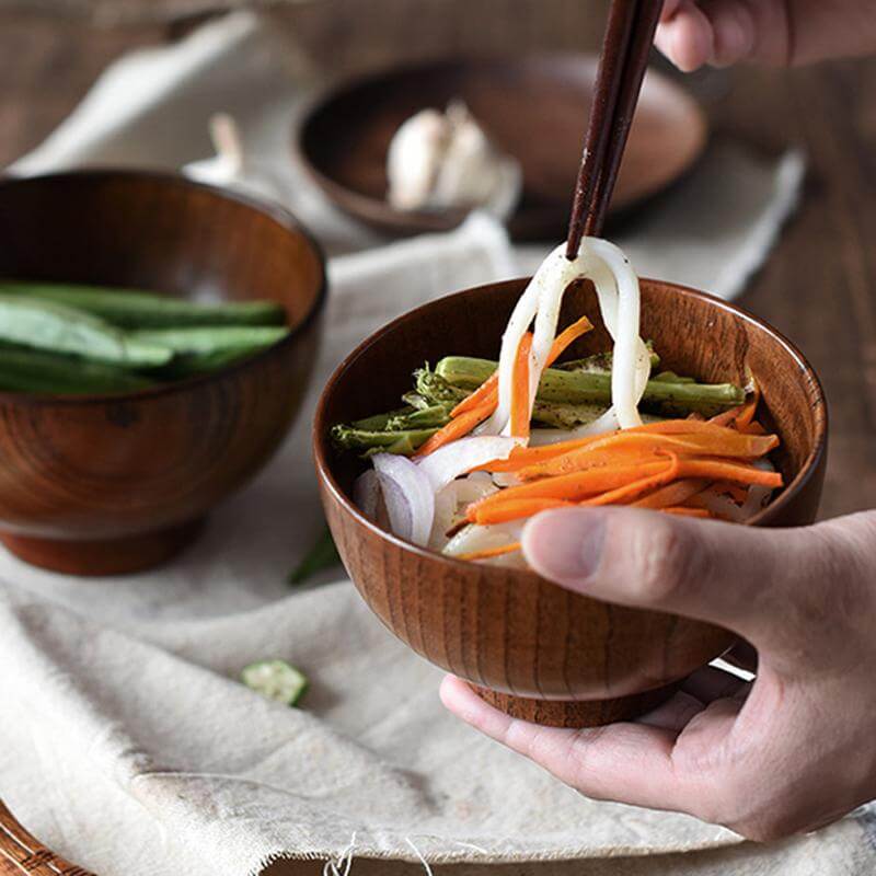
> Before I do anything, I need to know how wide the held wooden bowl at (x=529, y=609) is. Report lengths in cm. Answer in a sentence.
I'd estimate 10.1 cm.
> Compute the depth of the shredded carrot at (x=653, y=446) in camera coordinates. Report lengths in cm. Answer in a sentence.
Its depth is about 44.1 cm.
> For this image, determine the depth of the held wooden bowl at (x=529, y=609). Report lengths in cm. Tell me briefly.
Somewhere near 41.7 cm.
